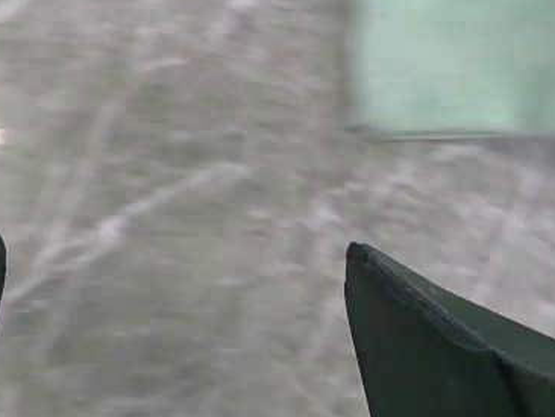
how far till the fingertips are even with the sage green towel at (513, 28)
No need to be exact.
21 cm
Looking at the image, is the sage green towel situated on the gripper's left or right?
right
